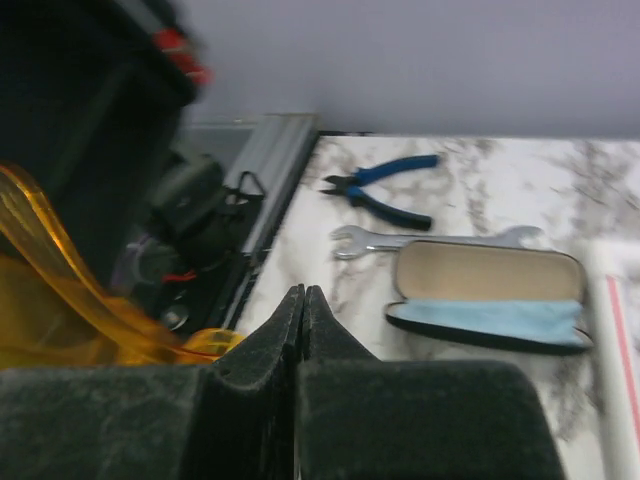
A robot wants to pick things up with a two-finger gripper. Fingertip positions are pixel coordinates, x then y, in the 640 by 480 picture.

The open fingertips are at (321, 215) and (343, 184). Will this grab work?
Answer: No

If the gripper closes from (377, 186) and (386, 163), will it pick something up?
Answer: Yes

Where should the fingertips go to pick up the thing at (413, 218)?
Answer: [[340, 215], [379, 190]]

